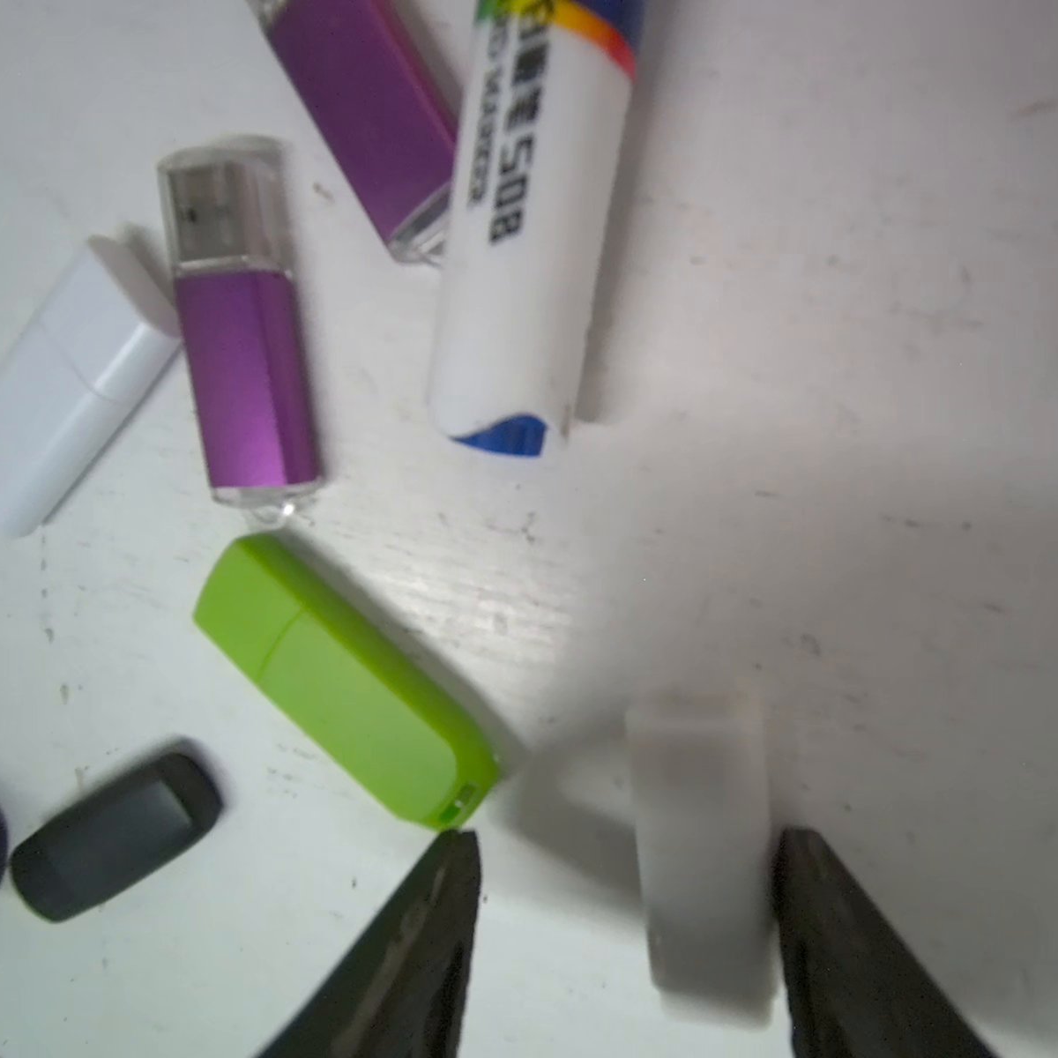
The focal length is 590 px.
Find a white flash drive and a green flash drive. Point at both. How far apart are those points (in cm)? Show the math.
White flash drive: at (95, 346), depth ~ 9.6 cm
Green flash drive: at (331, 670), depth ~ 9.8 cm
Difference in the image plane ~ 6.2 cm
Depth difference = 9.8 - 9.6 = 0.2 cm
Straight-line distance = sqrt(difference in the image plane**2 + depth difference**2) = sqrt(6.2**2 + 0.2**2) = 6.2 cm
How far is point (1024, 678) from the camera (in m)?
0.08
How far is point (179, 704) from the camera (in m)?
0.12
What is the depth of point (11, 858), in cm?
12.6
